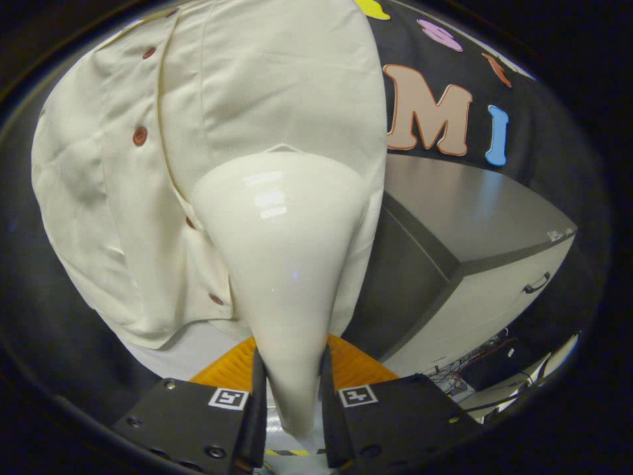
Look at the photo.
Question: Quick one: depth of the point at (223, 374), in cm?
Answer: 7.4

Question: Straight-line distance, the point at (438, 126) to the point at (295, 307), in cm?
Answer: 62.7

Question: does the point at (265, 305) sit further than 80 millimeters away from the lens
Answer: yes

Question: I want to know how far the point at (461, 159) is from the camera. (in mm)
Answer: 505

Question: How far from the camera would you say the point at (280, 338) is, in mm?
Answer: 97

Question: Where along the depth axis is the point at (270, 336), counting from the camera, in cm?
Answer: 9.9

